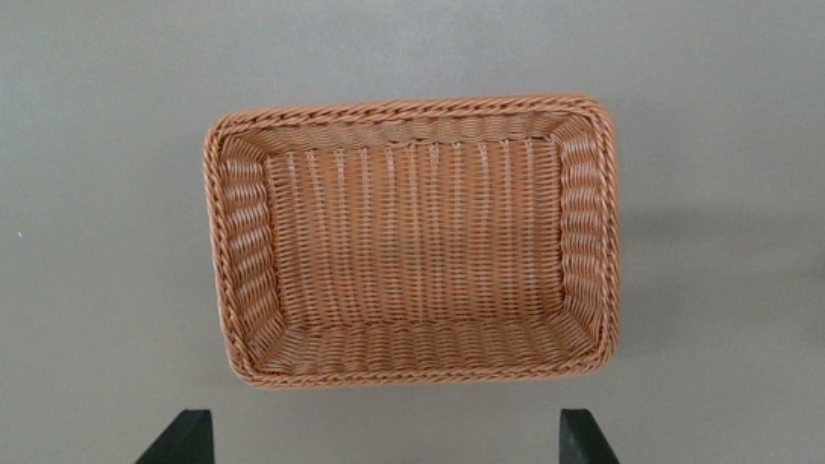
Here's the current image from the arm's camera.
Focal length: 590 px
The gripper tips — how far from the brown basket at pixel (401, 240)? That's about 38.9 centimetres.
